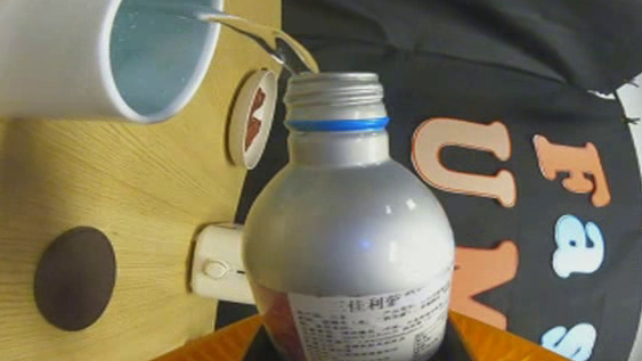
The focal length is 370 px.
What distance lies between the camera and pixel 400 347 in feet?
0.328

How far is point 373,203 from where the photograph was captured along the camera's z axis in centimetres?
9.5

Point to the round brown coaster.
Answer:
[74, 278]

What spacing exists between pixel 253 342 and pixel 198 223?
0.470 m

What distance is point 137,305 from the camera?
35.5 cm

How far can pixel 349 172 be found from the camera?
0.100m

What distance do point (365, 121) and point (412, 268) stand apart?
0.046 meters

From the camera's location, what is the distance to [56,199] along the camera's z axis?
19.5 cm

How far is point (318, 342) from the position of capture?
100 millimetres

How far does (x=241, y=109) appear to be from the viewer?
56.7 cm

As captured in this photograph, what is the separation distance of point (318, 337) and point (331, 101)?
76 millimetres

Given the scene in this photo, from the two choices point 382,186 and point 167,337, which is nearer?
point 382,186

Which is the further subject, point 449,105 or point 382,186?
point 449,105

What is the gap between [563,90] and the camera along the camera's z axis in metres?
0.995

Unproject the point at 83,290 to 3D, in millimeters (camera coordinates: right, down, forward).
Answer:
(-186, 96, 235)

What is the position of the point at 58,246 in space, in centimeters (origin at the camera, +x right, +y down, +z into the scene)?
(-17.7, 4.9, 20.2)

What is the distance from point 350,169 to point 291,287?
40 millimetres

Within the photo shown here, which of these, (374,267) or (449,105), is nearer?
(374,267)

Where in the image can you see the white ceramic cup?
[65,39]
